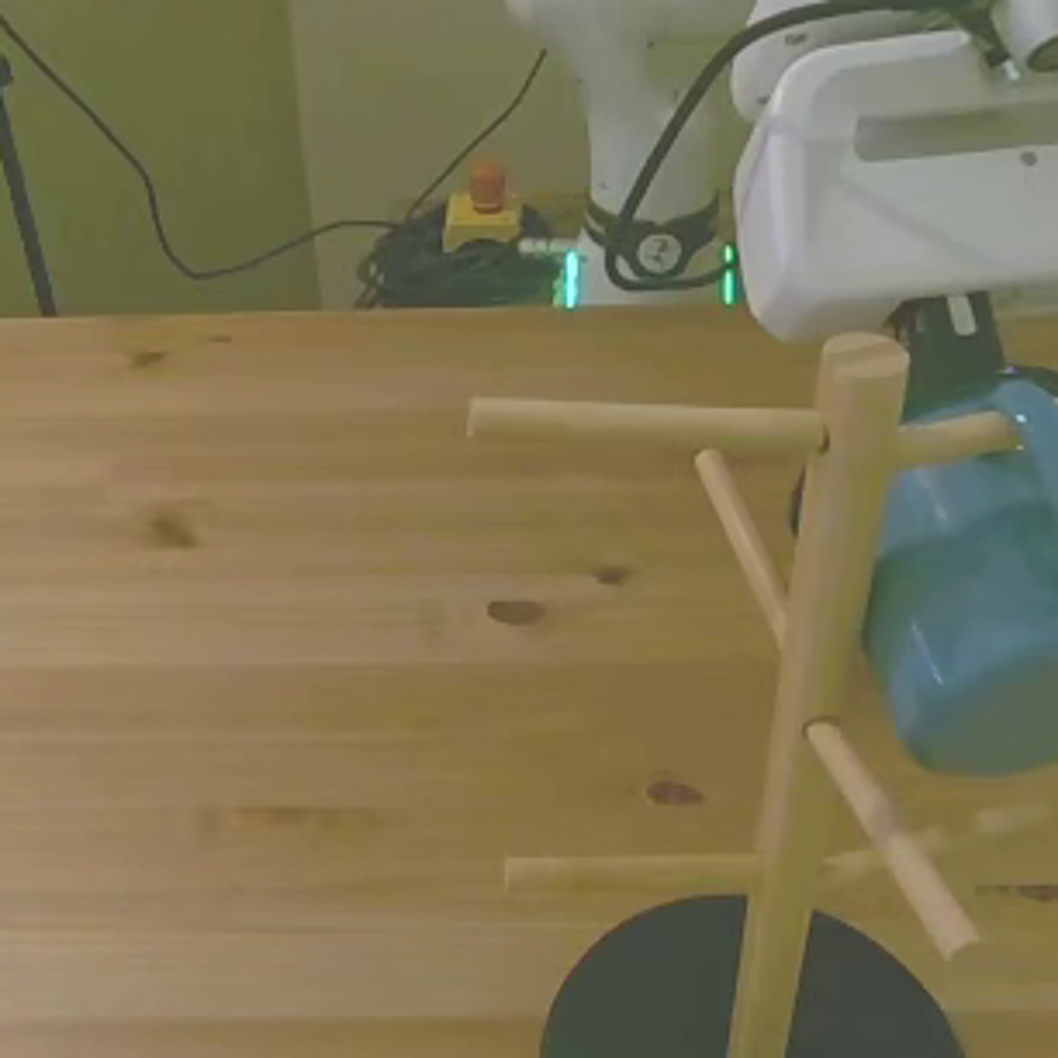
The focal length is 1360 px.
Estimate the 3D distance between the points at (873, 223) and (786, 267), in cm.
2.7
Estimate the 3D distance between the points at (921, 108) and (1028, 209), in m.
0.041
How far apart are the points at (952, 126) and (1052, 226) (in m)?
0.040
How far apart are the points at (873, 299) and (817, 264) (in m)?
0.028
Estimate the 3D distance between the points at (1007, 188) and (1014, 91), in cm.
3.4
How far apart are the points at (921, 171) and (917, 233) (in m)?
0.020
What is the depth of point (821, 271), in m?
0.367
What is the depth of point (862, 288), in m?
0.377
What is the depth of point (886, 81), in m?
0.386
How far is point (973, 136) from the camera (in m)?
0.383
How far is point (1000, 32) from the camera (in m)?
0.393
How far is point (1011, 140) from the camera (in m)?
0.383
